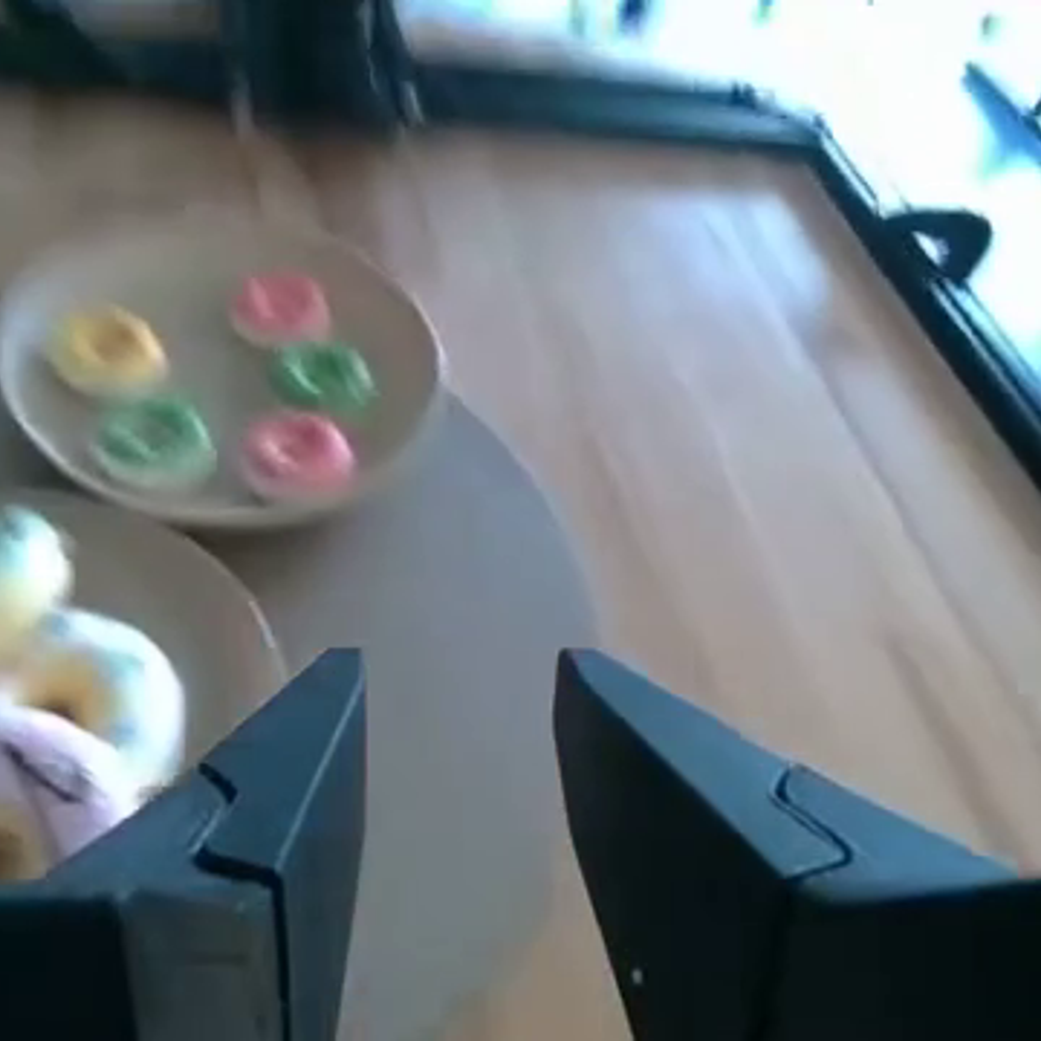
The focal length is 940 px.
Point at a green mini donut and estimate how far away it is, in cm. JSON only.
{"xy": [322, 377], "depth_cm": 42.7}
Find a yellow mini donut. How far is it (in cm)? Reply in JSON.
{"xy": [111, 362], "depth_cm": 41.1}
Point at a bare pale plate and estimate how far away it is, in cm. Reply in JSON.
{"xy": [169, 270], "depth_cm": 45.8}
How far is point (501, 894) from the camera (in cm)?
31.6
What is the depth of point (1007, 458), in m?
0.504
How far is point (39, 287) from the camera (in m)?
0.417
